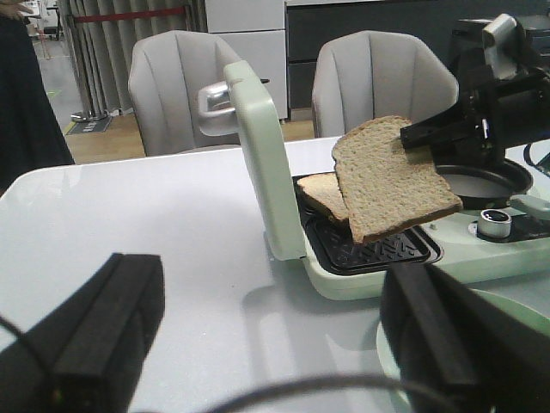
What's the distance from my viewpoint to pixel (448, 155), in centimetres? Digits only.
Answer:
44.4
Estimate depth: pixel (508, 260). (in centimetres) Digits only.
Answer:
45.3
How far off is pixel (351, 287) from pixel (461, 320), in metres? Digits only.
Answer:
0.355
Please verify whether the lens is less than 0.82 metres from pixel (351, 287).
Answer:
yes
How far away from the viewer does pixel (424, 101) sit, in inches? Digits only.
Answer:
54.6
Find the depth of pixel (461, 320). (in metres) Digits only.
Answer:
0.085
